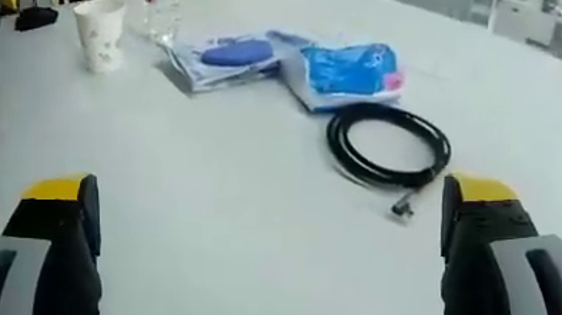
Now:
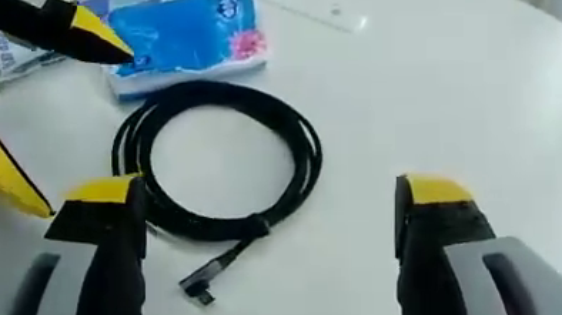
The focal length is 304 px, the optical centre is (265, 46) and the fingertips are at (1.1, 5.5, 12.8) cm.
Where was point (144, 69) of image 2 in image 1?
[329, 91]
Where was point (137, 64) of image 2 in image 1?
[324, 88]
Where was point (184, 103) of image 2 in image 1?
[359, 115]
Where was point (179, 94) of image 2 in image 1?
[356, 109]
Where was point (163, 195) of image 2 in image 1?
[371, 160]
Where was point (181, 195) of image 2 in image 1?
[375, 165]
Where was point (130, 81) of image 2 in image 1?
[321, 99]
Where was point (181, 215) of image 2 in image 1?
[377, 171]
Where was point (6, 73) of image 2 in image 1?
[198, 85]
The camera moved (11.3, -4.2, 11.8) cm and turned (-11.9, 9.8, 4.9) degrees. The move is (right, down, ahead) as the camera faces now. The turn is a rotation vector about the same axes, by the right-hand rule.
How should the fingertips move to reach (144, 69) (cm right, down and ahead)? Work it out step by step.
Same point in image 1: (329, 91)
Lens distortion: too large to triangulate
Depth by eye: about 22.1 cm
Right of the camera: about -9.3 cm
Down from the camera: about 1.7 cm
Offset = (right, down, depth) - fingertips = (-9.3, 1.7, 22.1) - (1.1, 5.5, 12.8) = (-10.4, -3.8, 9.3) cm
Is that point where the fingertips would close? no
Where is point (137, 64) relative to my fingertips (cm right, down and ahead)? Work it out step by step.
Same point in image 1: (324, 88)
Lens distortion: too large to triangulate
Depth by eye: about 22.3 cm
Right of the camera: about -10.0 cm
Down from the camera: about 1.4 cm
Offset = (right, down, depth) - fingertips = (-10.0, 1.4, 22.3) - (1.1, 5.5, 12.8) = (-11.1, -4.1, 9.5) cm
Is that point where the fingertips would close? no
